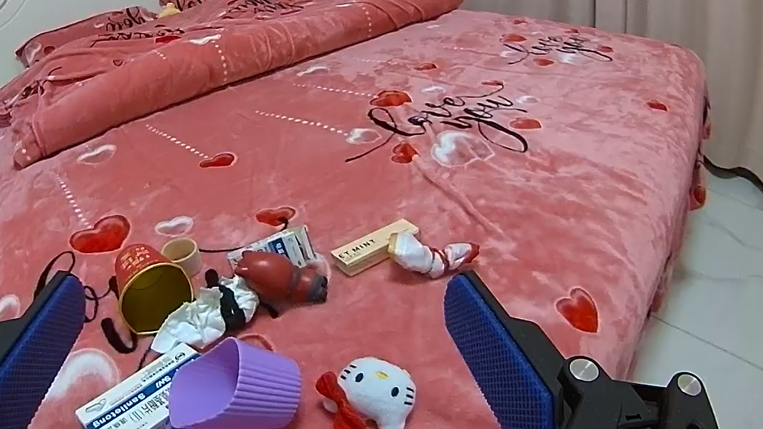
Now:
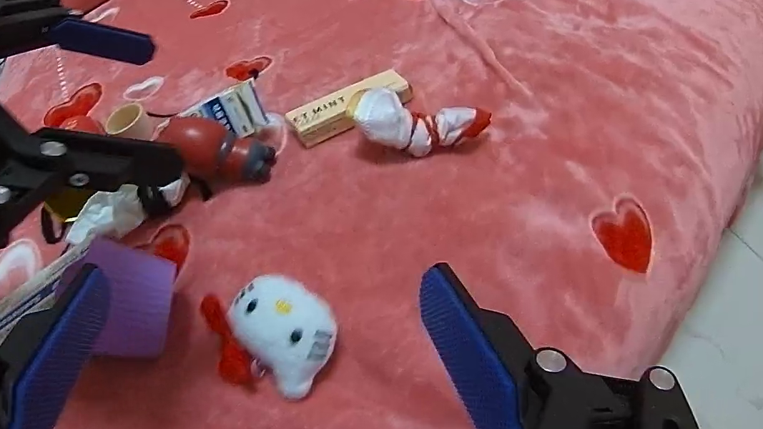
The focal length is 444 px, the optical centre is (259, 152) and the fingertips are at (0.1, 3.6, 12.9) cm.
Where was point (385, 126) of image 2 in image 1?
[417, 257]
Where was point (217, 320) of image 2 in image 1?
[332, 392]
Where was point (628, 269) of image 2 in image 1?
[585, 331]
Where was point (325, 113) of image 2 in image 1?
[363, 250]
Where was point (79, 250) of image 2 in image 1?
[173, 357]
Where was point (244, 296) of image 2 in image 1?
[350, 372]
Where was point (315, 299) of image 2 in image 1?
[399, 368]
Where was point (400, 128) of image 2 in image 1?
[426, 258]
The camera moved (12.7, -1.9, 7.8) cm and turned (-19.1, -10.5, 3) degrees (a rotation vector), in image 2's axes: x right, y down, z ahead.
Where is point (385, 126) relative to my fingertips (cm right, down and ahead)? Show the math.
Same point in image 1: (417, 257)
Lens distortion: too large to triangulate
Depth by eye ≈ 26.0 cm
Right of the camera ≈ 7.6 cm
Down from the camera ≈ -1.6 cm
From the fingertips = (right, down, depth) - fingertips = (7.6, -1.6, 26.0) - (0.1, 3.6, 12.9) = (7.5, -5.2, 13.1) cm
Would closing now pinch that exact spot? no
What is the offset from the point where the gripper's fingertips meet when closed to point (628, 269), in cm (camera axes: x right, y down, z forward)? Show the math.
Same point in image 1: (585, 331)
Lens distortion: too large to triangulate
Depth by eye ≈ 17.6 cm
Right of the camera ≈ 20.7 cm
Down from the camera ≈ 6.6 cm
From the fingertips = (right, down, depth) - fingertips = (20.7, 6.6, 17.6) - (0.1, 3.6, 12.9) = (20.6, 3.0, 4.7) cm
Would closing now pinch that exact spot? no
